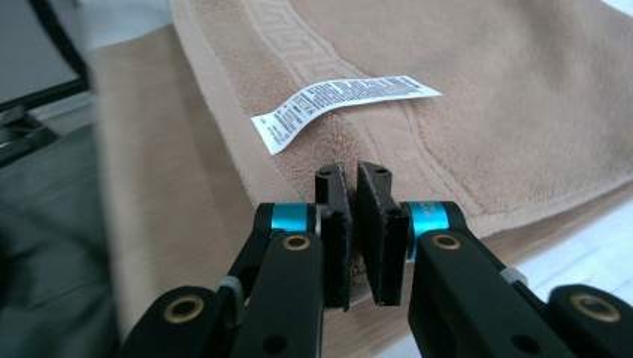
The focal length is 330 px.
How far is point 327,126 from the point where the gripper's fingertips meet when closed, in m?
0.078

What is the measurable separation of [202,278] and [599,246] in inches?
8.85

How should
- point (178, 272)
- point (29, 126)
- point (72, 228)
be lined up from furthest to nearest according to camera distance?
point (29, 126), point (72, 228), point (178, 272)

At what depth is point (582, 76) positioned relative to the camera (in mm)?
221

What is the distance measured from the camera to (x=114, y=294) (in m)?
0.285

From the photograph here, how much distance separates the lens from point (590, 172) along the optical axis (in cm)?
18.4

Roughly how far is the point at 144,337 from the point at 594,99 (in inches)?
10.83

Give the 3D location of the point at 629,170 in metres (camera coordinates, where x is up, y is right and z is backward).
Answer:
(0.004, 0.179, -0.185)

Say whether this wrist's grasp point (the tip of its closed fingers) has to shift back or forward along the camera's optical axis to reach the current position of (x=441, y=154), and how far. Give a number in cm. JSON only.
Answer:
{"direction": "forward", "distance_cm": 7.2}

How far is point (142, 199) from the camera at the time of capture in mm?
218

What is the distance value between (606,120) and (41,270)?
44.8 centimetres

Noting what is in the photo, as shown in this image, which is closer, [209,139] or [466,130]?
[466,130]

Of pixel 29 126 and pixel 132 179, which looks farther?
pixel 29 126

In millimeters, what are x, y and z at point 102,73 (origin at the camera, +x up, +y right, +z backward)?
(94, -192, -289)

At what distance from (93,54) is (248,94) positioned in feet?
0.677

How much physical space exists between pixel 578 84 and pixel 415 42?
11.2cm

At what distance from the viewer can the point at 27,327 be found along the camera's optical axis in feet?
0.789

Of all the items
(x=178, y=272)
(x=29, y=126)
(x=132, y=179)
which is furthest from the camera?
(x=29, y=126)

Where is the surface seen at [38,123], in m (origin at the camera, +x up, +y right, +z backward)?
(0.181, -0.904, -1.048)

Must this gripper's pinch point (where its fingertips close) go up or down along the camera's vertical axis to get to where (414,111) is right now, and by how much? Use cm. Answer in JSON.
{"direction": "up", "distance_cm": 4.8}

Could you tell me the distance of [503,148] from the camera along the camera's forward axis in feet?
0.620

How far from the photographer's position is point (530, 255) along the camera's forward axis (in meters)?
0.180

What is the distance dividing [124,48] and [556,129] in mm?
365

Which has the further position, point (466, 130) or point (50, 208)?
point (50, 208)

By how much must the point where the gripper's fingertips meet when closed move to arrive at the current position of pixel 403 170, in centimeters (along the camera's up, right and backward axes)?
(1.1, 3.8, -6.1)

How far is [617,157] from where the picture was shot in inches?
7.43

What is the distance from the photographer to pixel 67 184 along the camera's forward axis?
0.334 m
